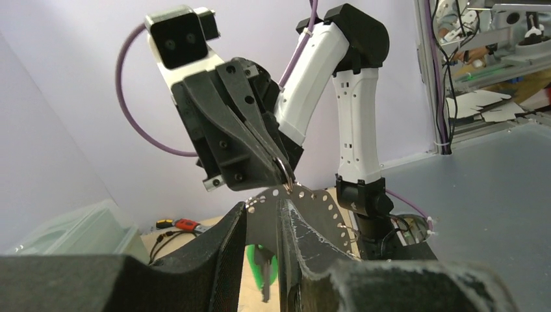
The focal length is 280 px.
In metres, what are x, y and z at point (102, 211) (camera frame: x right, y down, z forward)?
(-0.425, 0.127, 0.662)

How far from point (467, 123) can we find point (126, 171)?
109.0cm

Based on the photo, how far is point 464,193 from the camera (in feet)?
1.977

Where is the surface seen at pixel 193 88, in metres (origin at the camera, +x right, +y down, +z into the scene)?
(-0.067, -0.055, 0.217)

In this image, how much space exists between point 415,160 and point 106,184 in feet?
3.173

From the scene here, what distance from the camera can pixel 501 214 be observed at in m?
0.520

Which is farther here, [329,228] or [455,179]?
[455,179]

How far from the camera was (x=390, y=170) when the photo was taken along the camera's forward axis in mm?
775

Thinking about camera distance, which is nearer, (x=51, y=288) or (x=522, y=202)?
(x=51, y=288)

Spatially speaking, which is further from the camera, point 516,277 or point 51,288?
point 516,277

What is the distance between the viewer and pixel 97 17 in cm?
70.3

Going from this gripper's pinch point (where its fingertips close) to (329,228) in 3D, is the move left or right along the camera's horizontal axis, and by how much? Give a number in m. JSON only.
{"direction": "right", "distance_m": 0.041}

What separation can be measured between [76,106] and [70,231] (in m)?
0.412

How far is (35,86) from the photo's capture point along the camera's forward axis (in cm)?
77.9

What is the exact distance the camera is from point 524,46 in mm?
1050

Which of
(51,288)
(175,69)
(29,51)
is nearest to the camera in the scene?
(51,288)

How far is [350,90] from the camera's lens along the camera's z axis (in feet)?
1.457

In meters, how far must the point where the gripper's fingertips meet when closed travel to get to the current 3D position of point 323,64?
0.292

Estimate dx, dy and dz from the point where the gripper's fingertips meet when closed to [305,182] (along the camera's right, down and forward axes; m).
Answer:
(0.088, 0.049, 0.716)

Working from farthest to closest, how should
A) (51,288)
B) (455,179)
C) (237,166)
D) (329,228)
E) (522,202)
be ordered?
(455,179)
(522,202)
(237,166)
(329,228)
(51,288)

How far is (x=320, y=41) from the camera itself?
1.258 feet

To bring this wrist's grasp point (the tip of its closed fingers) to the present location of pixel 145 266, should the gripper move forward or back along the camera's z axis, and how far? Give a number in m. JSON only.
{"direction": "back", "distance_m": 0.112}

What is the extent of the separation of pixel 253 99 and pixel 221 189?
0.705m

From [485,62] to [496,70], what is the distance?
117 mm

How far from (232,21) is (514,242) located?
73.2 cm

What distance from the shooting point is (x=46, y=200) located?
0.719m

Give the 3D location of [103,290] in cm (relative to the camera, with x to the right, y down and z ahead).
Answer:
(-2.0, 1.5, 3.1)
